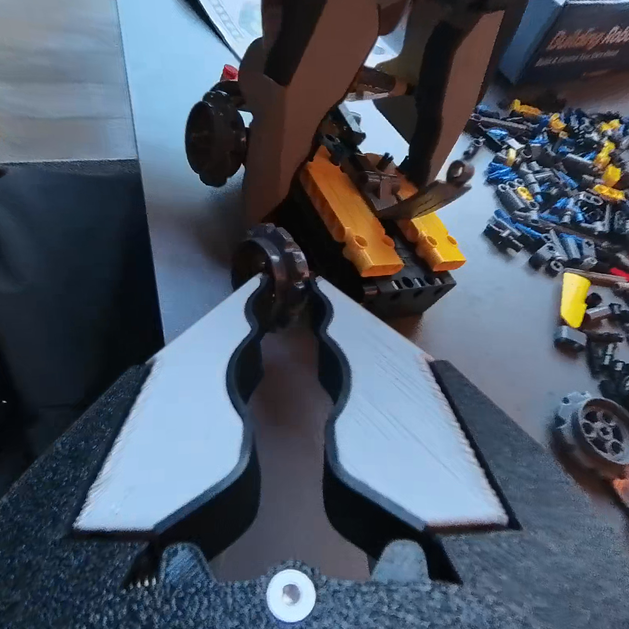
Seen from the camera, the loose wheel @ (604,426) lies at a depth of 19.6 cm.
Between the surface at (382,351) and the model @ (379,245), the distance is 8.2 cm.
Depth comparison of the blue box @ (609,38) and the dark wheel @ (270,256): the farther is the blue box.
